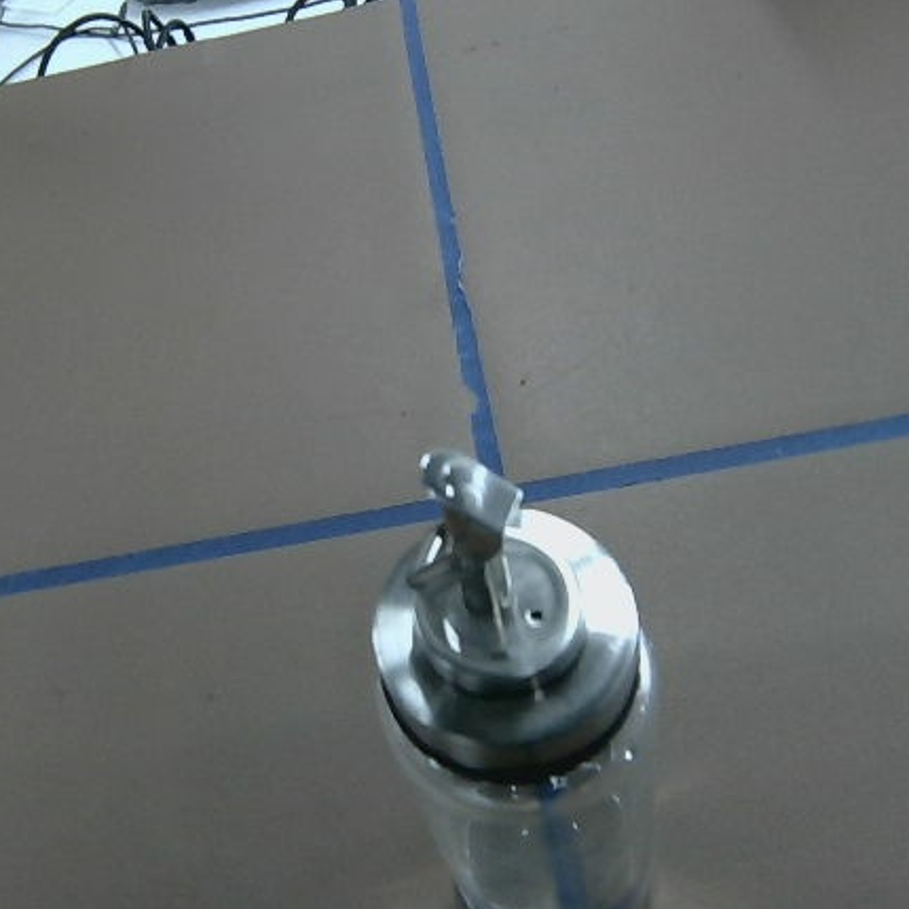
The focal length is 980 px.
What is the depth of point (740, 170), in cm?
49.4
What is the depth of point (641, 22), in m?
0.588
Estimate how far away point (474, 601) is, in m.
0.178
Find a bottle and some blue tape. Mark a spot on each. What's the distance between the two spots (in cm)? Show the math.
Bottle: pixel (516, 675), depth ≈ 17.5 cm
Blue tape: pixel (447, 220), depth ≈ 50.9 cm
Offset in the image plane ≈ 14.4 cm
Depth offset = 50.9 - 17.5 = 33.4 cm
Distance = sqrt(offset in the image plane^2 + depth offset^2) = sqrt(14.4^2 + 33.4^2) = 36.4 cm
